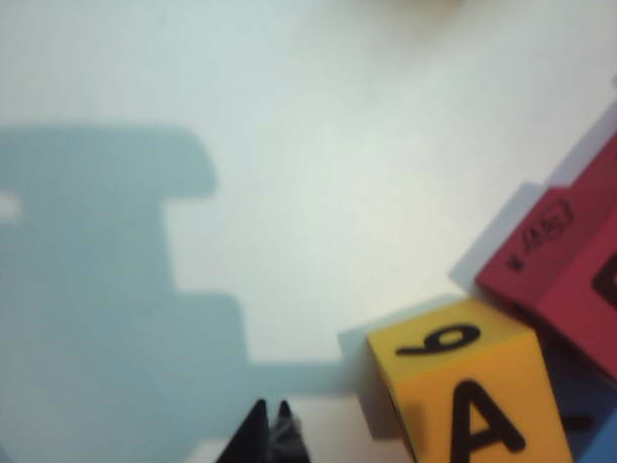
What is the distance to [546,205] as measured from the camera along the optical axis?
7.32 inches

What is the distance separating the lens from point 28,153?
182mm

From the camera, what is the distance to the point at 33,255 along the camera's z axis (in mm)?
186

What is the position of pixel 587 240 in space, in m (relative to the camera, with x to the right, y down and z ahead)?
(0.090, 0.003, 0.146)

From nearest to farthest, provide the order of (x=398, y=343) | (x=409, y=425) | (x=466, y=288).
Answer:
(x=409, y=425)
(x=398, y=343)
(x=466, y=288)

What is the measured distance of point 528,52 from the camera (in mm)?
187

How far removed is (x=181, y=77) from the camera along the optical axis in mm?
182

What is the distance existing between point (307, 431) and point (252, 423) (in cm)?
12.3

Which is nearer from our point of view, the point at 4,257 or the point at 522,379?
the point at 522,379

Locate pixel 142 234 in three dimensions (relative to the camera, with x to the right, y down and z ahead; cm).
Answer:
(-6.7, 0.1, 18.7)

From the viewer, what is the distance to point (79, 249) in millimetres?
187

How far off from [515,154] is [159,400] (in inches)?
7.19

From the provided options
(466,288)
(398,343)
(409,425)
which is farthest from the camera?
(466,288)

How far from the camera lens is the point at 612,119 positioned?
0.630 feet

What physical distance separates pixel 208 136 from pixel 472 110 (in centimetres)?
10.9

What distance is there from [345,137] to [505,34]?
0.252 feet

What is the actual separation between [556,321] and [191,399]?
0.475 ft

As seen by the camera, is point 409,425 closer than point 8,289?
Yes

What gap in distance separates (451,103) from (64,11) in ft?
0.51

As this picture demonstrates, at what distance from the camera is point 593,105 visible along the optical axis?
191 millimetres

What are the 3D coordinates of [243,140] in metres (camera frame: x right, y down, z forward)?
(-0.026, -0.037, 0.185)

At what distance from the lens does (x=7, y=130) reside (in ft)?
0.59

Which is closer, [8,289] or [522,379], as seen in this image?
[522,379]
